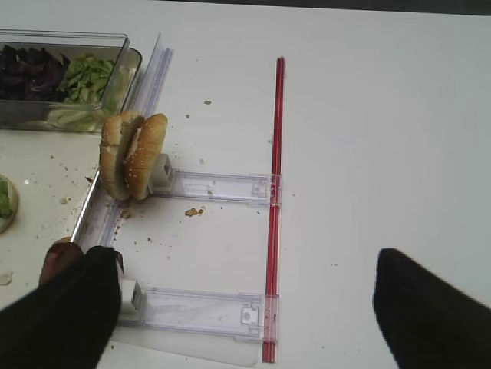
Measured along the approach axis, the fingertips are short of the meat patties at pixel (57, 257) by 15.3 centimeters.
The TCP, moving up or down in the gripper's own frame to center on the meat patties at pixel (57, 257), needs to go 9.7 centimeters down.
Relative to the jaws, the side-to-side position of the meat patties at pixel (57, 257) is 14.8 centimeters left.
